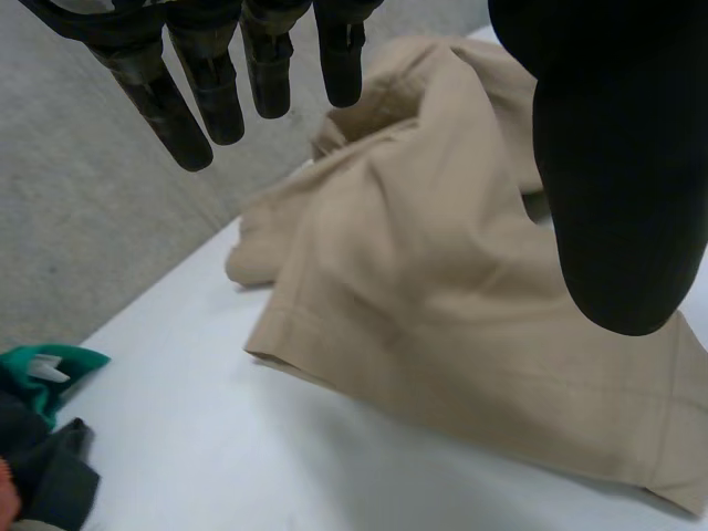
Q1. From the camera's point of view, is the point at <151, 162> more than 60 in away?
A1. Nope

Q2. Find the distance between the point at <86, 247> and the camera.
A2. Approximately 59.9 cm

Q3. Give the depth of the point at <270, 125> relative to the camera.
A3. Approximately 70.5 cm

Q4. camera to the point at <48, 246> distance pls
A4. Approximately 57.3 cm

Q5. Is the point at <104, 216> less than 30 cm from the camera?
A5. Nope

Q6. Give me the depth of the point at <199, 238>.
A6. Approximately 68.4 cm

